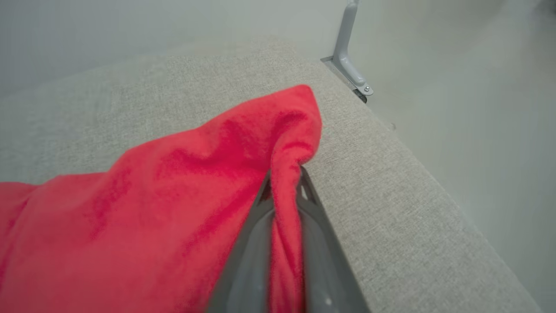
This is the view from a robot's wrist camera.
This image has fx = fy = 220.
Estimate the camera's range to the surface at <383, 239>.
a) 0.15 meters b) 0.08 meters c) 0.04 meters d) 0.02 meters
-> a) 0.15 meters
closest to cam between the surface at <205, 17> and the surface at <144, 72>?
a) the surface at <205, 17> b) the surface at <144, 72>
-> b) the surface at <144, 72>
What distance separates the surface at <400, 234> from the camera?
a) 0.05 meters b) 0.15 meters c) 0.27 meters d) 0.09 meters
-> b) 0.15 meters
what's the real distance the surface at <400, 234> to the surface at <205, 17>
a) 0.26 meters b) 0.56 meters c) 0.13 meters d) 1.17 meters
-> b) 0.56 meters
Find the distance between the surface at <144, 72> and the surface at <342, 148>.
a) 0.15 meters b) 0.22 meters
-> b) 0.22 meters
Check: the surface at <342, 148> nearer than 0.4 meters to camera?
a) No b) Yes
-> b) Yes
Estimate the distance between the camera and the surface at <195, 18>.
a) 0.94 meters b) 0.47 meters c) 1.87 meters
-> b) 0.47 meters
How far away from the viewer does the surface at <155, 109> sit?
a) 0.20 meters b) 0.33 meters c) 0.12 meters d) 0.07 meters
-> a) 0.20 meters
